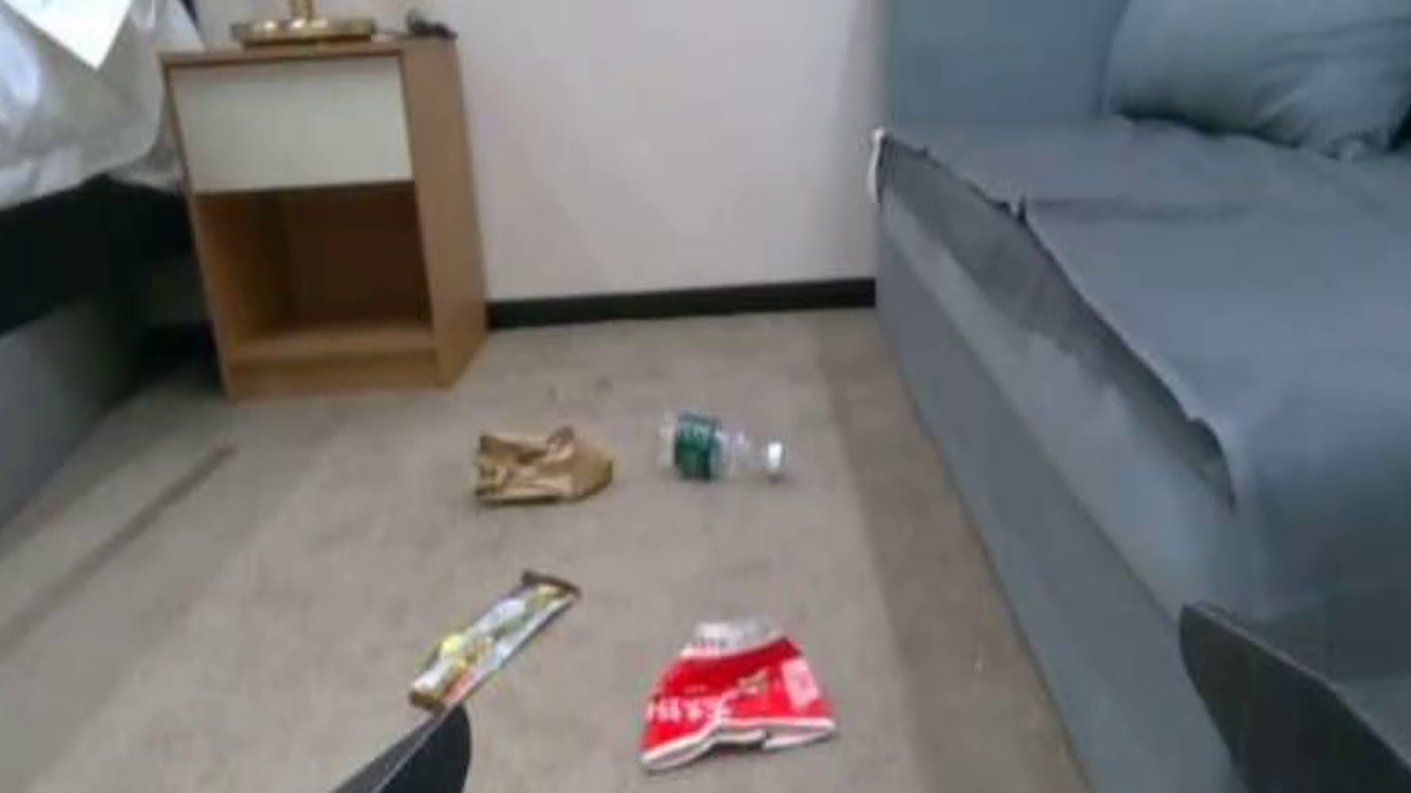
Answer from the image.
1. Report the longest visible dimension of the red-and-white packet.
148 millimetres
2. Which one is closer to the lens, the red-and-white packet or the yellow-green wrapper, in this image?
the red-and-white packet
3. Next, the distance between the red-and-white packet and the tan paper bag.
500 millimetres
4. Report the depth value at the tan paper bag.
1163 millimetres
